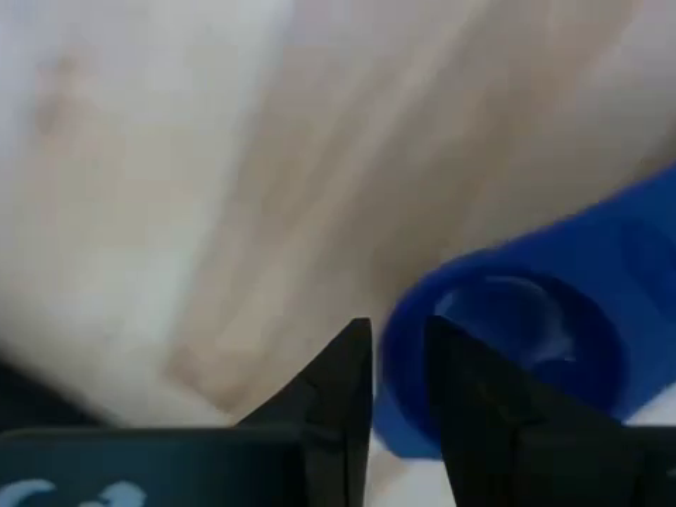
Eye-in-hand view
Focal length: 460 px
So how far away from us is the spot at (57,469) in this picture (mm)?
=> I'd estimate 37 millimeters.
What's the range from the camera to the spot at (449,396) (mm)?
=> Roughly 82 millimeters from the viewpoint.
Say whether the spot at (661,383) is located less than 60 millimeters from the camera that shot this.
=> nope
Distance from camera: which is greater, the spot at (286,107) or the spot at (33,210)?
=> the spot at (33,210)
